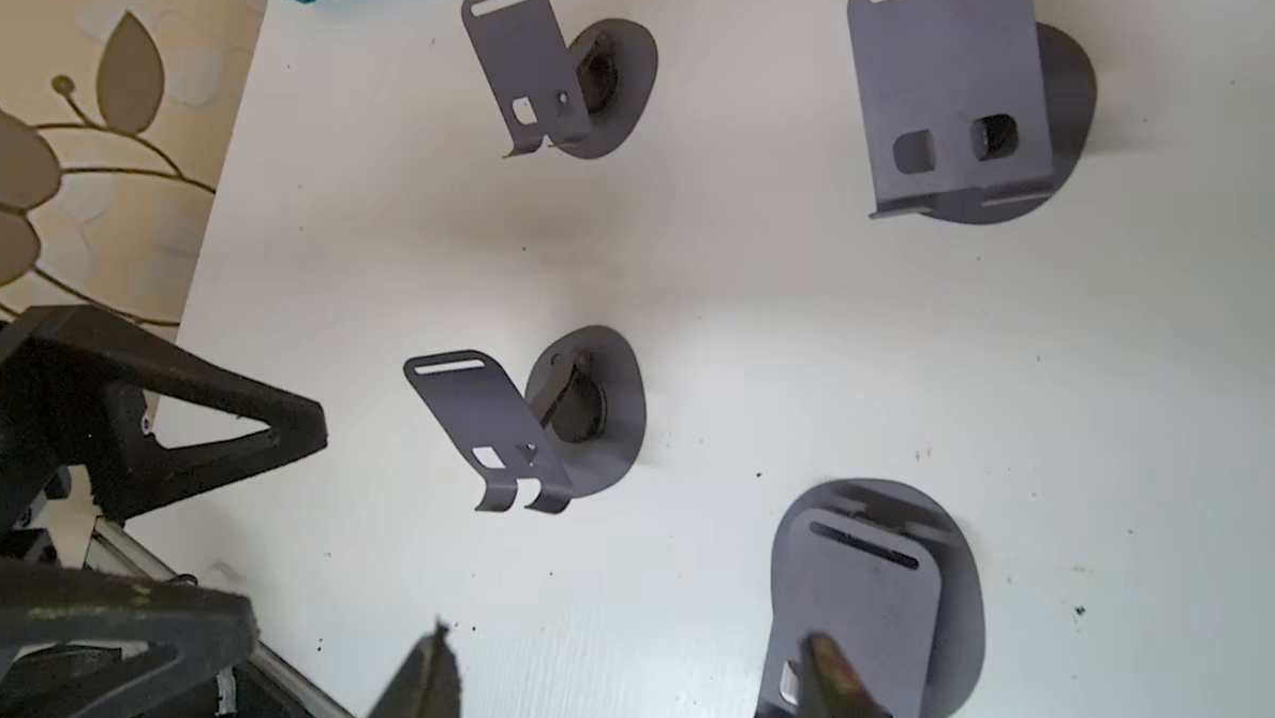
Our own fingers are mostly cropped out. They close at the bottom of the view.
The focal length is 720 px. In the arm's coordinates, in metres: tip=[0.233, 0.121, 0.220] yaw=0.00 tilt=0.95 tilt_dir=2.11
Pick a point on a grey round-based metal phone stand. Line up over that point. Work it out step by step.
Grey round-based metal phone stand: pixel (875, 570)
Where the gripper would land: (974, 585)
Error right in the picture ≈ -0.030 m
Error up in the picture ≈ 0.004 m
Picture right, in the arm's axes = (cos(yaw), sin(yaw)) = (cos(0.00), sin(0.00)) = (1.000, 0.000)
Picture up, in the arm's axes = (-sin(yaw), cos(yaw)) = (0.000, 1.000)
Move = error right · picture right + error up · picture up = -0.030 · (1.000, 0.000) + 0.004 · (0.000, 1.000) = (-0.030, 0.004) m
New position = tip + move = (0.233, 0.121) + (-0.030, 0.004) = (0.203, 0.125) m
Length of the move = √((-0.030)² + 0.004²) = 0.030 m
Lined up before the move (within 0.02 m)? 0.030 ≥ 0.02, so no
